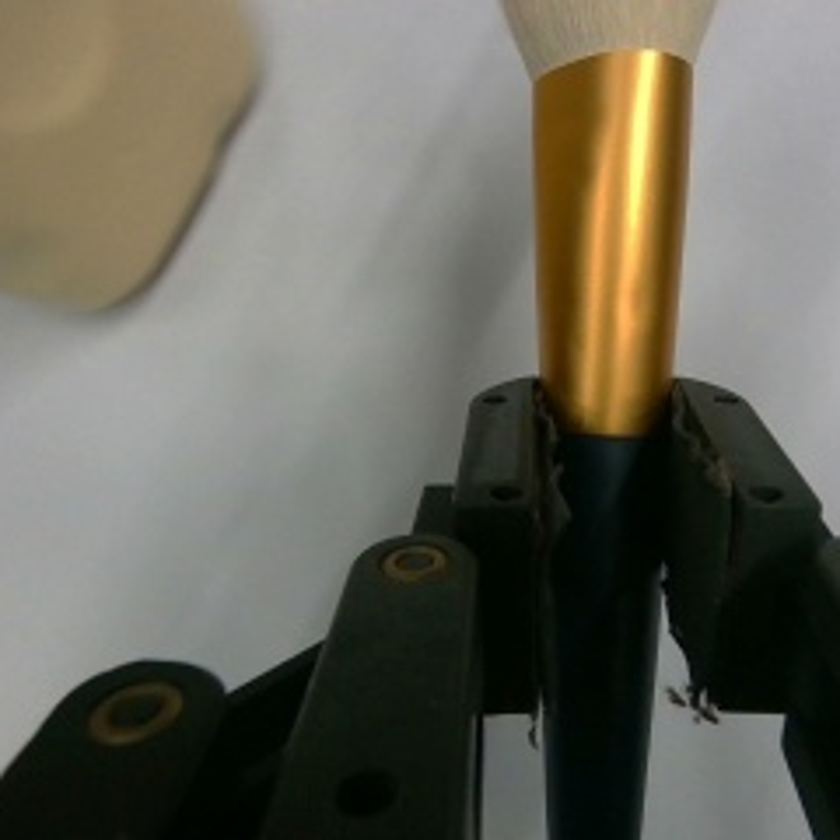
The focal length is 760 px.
Question: When the gold ferrule is dragged toward the photo's centre, which side of it leads, left or right?
Answer: left

Question: Of the right or left border of the picture, which does the gold ferrule sit away from?
Answer: left

